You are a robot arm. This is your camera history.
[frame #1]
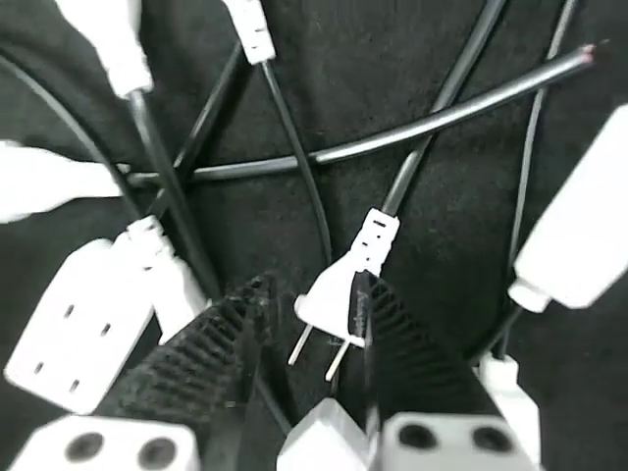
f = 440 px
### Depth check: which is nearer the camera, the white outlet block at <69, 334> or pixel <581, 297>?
pixel <581, 297>

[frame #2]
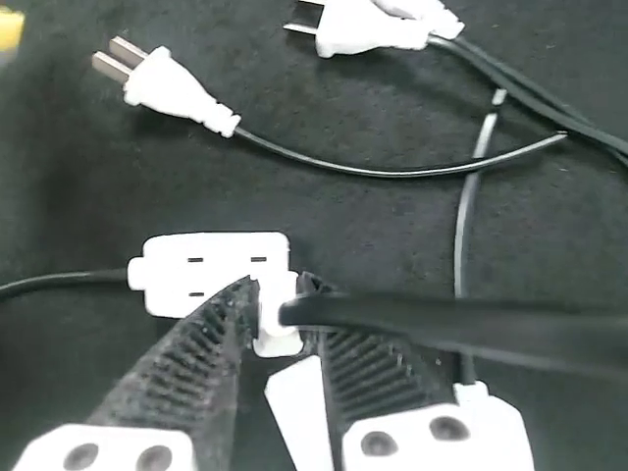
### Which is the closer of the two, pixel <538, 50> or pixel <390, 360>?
pixel <390, 360>

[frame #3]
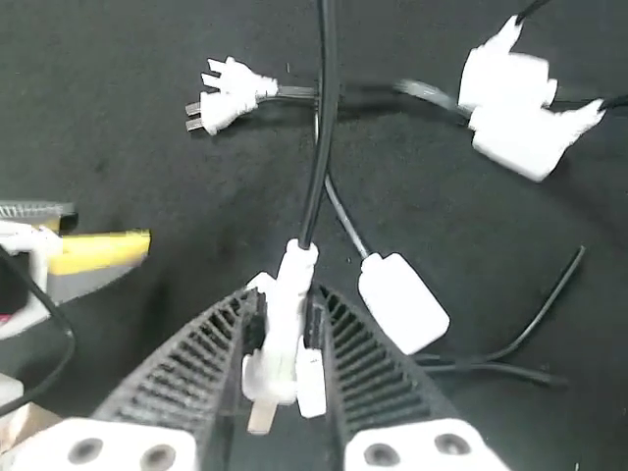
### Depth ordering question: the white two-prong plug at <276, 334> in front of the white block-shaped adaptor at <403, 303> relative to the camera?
yes

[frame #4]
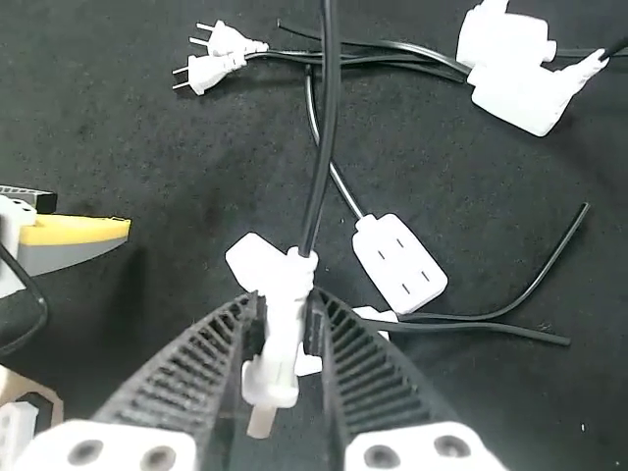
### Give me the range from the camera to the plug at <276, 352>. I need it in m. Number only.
0.128

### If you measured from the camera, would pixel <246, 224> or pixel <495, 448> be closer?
pixel <495, 448>

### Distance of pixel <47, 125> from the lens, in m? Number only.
0.306

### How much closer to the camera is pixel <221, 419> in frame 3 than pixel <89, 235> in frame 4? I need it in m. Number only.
0.115

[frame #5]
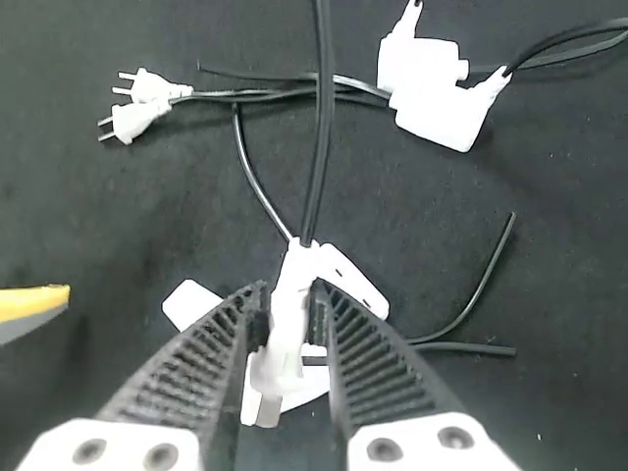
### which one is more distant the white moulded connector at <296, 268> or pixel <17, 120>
pixel <17, 120>

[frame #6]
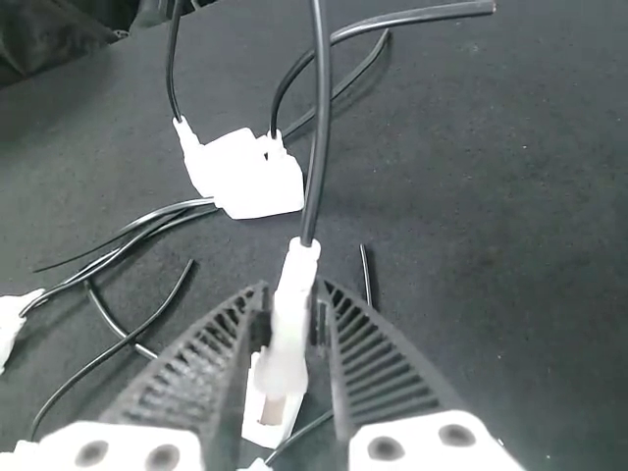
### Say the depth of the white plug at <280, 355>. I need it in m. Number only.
0.129

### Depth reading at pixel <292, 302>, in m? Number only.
0.127

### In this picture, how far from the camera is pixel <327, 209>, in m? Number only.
0.269

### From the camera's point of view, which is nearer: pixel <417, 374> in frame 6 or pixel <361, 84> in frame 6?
pixel <417, 374> in frame 6

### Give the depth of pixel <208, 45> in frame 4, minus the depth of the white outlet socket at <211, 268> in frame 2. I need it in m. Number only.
0.145

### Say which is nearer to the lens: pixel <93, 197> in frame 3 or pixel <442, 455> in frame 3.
pixel <442, 455> in frame 3

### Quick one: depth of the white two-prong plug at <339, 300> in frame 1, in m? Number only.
0.146

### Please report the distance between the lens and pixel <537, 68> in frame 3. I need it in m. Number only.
0.277

